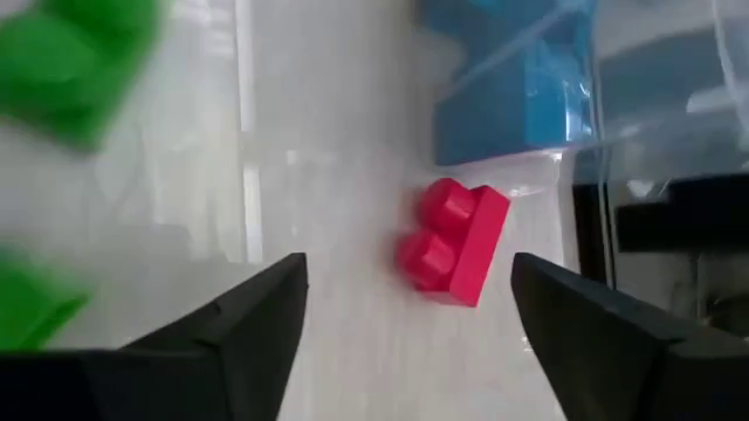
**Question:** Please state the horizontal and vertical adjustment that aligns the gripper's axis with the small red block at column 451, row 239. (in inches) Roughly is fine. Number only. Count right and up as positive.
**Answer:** [1, -1]

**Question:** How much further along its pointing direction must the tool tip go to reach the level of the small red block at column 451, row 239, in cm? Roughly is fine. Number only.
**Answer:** 8

